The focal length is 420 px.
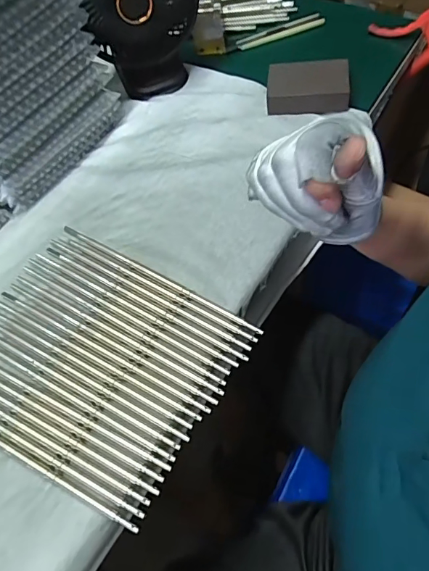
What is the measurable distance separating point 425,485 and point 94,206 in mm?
445

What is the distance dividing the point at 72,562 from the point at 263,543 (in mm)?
271

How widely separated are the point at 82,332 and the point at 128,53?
37.1cm

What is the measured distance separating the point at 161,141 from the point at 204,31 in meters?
0.192

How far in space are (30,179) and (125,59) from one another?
200 millimetres

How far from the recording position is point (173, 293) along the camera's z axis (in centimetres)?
43.0

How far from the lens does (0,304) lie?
470 mm

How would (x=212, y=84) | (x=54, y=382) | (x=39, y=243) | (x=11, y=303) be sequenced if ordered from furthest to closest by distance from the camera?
1. (x=212, y=84)
2. (x=39, y=243)
3. (x=11, y=303)
4. (x=54, y=382)

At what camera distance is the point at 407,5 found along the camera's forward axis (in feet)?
3.578

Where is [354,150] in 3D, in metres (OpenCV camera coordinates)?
(0.067, -0.064, 0.200)

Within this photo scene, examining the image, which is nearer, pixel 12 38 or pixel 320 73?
pixel 12 38

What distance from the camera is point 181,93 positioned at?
57.5cm

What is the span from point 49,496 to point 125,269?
22.1 centimetres

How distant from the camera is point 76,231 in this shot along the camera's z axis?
1.649ft

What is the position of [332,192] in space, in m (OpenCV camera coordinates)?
(0.065, -0.051, 0.231)

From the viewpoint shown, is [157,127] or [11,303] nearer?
[11,303]

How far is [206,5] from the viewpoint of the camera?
665 millimetres

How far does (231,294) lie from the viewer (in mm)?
419

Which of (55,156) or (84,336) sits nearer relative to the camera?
(84,336)

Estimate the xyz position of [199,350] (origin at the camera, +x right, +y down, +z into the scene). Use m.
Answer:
(-0.013, 0.061, 0.392)

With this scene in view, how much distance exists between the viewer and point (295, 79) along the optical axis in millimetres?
508

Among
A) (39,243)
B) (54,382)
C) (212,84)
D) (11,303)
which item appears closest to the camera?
(54,382)

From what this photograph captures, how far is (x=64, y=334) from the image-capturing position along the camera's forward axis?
0.430 m
